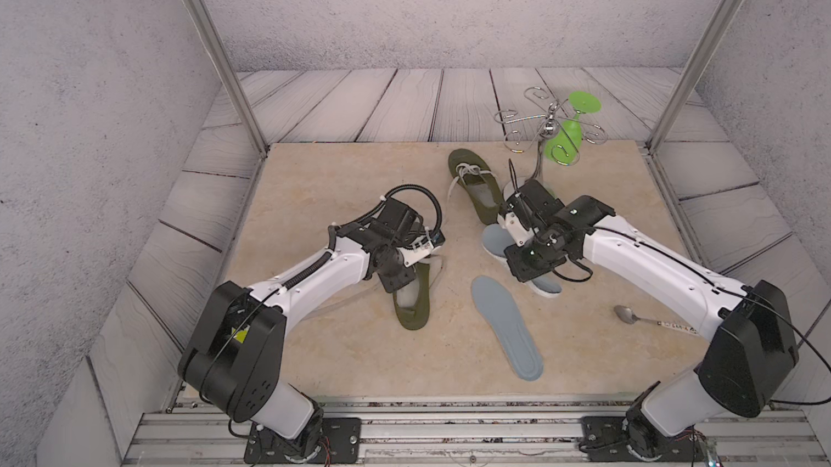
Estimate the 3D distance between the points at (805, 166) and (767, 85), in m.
0.185
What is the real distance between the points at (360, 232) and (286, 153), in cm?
69.2
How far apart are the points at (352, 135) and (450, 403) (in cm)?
77.6
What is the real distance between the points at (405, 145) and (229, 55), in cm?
52.0
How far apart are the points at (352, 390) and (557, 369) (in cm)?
40.8
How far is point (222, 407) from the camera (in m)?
0.437
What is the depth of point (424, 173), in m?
1.164
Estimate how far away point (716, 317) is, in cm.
44.2
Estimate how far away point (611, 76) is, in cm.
110.7
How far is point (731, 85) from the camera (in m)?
0.949
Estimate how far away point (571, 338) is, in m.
0.869
